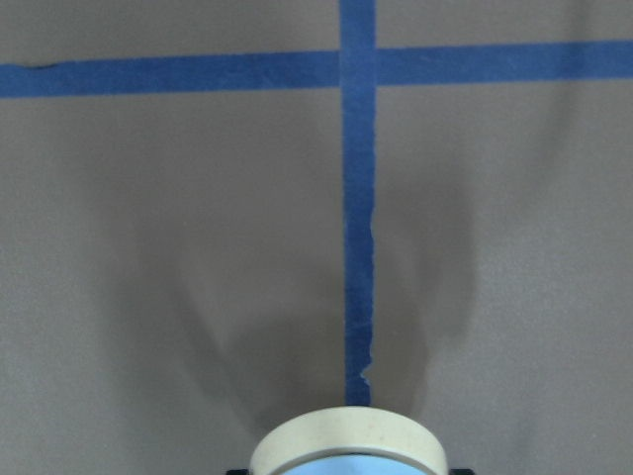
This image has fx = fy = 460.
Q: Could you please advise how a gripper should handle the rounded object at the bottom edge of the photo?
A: Please hold it gently and evenly from both sides, so that it doesn't slip or get squeezed too hard.
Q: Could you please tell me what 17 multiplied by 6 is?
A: 17 multiplied by 6 is 102.
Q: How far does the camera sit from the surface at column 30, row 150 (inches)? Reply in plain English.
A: It's roughly 6.0 inches from the lens.
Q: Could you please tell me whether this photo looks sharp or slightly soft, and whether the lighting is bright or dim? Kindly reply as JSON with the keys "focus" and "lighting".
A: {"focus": "slightly soft", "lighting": "dim"}
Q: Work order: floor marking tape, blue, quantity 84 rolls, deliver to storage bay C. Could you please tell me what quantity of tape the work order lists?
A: The work order lists 84 rolls of tape.
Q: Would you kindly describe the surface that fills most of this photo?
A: It is a plain grey surface marked with blue strips that cross each other.
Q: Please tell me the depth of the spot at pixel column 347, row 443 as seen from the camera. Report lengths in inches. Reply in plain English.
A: Looks like 4.8 inches.
